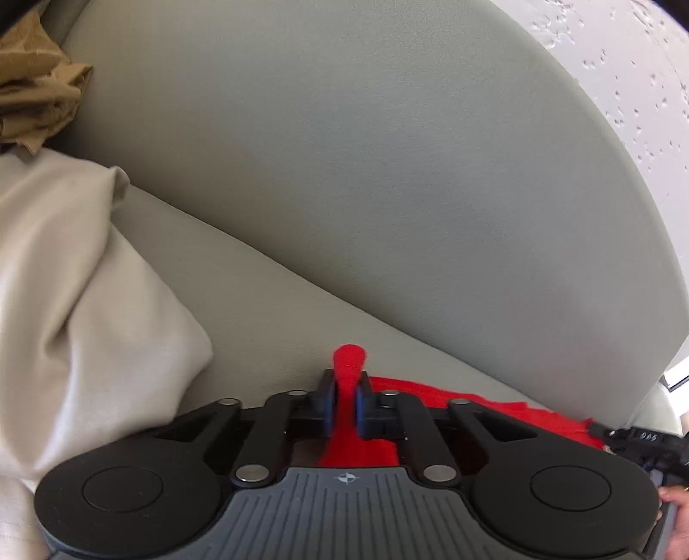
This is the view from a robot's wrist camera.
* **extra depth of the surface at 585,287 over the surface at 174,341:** 151 millimetres
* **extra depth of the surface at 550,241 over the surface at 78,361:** 166 millimetres
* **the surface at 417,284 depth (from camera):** 258 millimetres
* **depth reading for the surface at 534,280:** 262 millimetres
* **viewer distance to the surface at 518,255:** 251 millimetres
